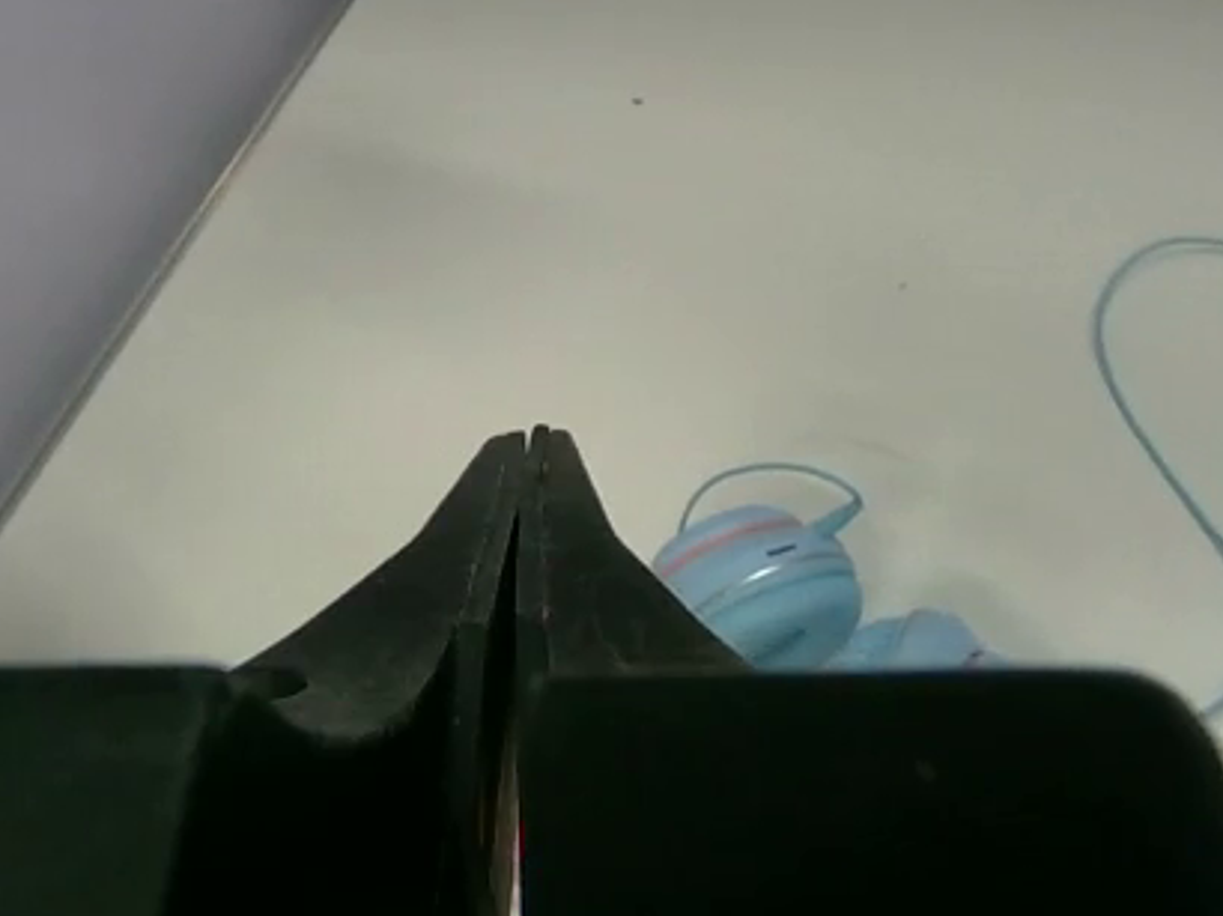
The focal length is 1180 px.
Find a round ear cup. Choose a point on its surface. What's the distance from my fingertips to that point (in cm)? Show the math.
Where the fingertips would meet: pixel (531, 456), depth ~ 14.9 cm
Round ear cup: pixel (768, 580), depth ~ 41.0 cm
Ahead = object depth - fingertip depth = 41.0 - 14.9 = 26.1 cm
Right of the fingertips ~ 7.3 cm
Down from the fingertips ~ 7.7 cm
Distance = sqrt(ahead**2 + right**2 + down**2) = sqrt(26.1**2 + 7.3**2 + 7.7**2) = 28.2 cm
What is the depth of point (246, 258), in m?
0.760
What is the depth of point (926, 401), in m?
0.494
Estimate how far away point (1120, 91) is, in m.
0.525
